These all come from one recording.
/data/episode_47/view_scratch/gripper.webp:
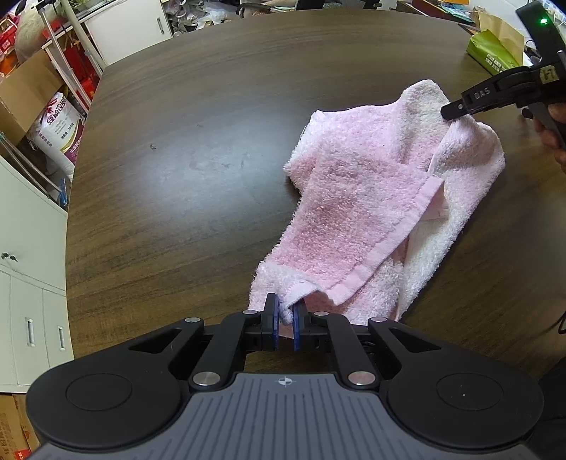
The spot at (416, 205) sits 17.4 centimeters from the camera.
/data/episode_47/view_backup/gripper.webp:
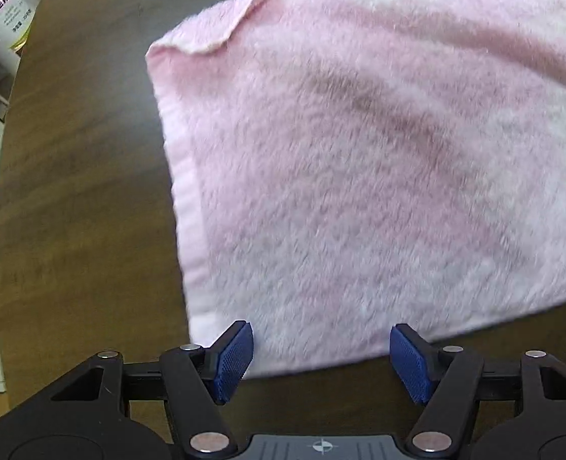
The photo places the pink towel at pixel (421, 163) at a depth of 17.8 centimeters.
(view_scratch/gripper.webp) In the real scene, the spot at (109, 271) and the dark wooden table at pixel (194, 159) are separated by 14.1 centimeters, point to point.
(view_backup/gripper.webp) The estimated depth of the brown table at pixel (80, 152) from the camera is 21.6 centimeters.
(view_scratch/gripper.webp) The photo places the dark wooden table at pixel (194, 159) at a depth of 25.3 centimeters.
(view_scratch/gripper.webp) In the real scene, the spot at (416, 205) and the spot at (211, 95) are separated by 27.4 centimeters, point to point.
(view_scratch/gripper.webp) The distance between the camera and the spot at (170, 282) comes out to 20.6 centimeters.
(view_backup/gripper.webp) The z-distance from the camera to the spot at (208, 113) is 20.5 centimeters.
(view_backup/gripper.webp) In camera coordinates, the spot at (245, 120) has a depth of 19.9 centimeters.
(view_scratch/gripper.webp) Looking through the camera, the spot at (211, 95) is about 29.4 centimeters away.
